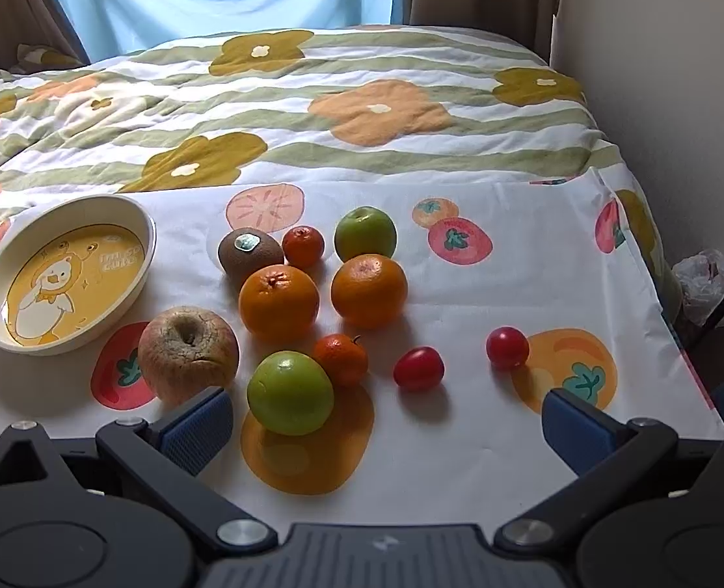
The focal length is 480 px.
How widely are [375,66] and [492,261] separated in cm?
85.7

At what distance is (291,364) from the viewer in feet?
1.01

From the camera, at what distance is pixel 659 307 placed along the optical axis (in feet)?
1.03

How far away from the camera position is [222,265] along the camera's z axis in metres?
0.41

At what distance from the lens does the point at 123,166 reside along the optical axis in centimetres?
89.2

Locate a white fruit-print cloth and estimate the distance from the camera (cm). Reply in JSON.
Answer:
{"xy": [475, 294], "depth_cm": 40.4}

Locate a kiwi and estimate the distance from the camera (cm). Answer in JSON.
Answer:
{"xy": [250, 255], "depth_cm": 39.1}

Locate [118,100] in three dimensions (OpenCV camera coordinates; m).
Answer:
(-0.631, -0.488, 1.061)

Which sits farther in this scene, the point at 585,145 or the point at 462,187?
the point at 585,145

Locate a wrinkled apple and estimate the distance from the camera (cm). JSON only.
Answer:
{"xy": [188, 356], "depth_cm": 29.9}

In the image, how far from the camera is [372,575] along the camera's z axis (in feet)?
0.17

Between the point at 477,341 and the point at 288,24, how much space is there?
1557mm

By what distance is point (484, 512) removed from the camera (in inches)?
11.13

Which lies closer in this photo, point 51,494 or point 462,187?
point 51,494

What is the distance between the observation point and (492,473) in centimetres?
30.1

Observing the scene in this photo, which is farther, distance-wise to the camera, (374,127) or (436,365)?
(374,127)

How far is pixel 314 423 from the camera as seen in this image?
11.98 inches

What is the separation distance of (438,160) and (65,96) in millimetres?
1013

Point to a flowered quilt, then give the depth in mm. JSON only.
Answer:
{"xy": [280, 118], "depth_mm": 947}

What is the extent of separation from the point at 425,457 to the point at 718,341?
81.1 centimetres

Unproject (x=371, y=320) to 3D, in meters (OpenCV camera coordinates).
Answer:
(0.007, 0.020, 0.363)
